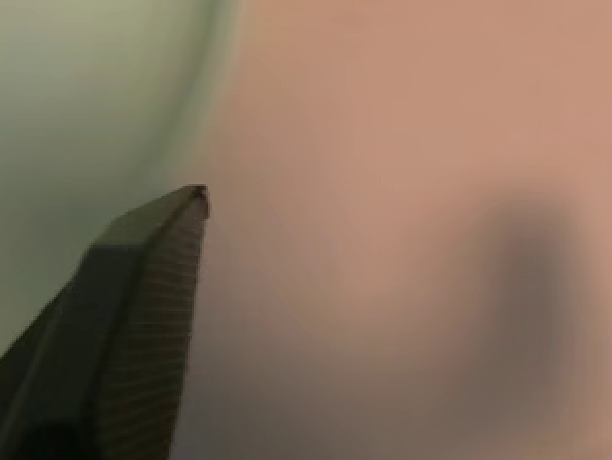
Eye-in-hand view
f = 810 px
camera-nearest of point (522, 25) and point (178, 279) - point (178, 279)
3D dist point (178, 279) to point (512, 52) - 3.8 in
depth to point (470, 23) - 6.8 in
